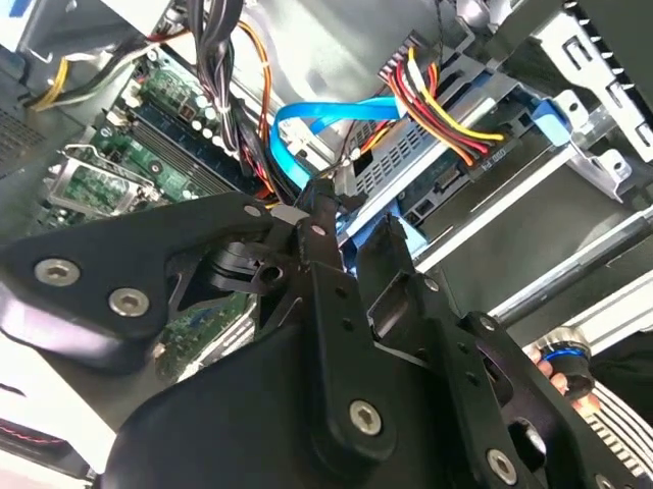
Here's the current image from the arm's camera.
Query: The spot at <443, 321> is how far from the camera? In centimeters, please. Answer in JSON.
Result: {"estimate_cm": 9.7}
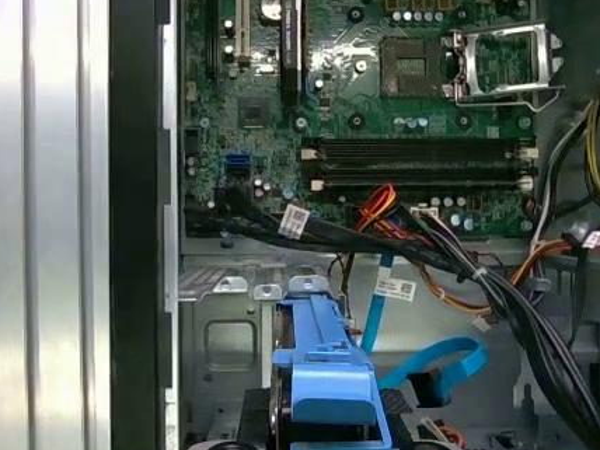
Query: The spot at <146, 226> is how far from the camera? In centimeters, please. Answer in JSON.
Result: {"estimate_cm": 22.4}
